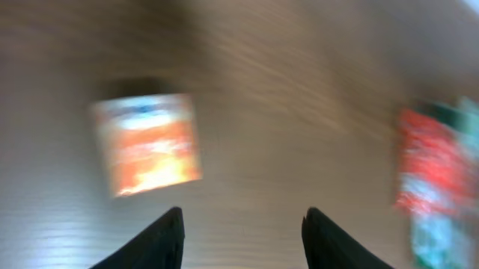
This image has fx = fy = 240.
Lateral offset, tool tip to the red packet at pixel (144, 122) in inches?
Answer: 3.0 to the left
Estimate how much forward motion is left before the fingertips draw level with the red packet at pixel (144, 122). Answer in inches. Number only.
Answer: 4.1
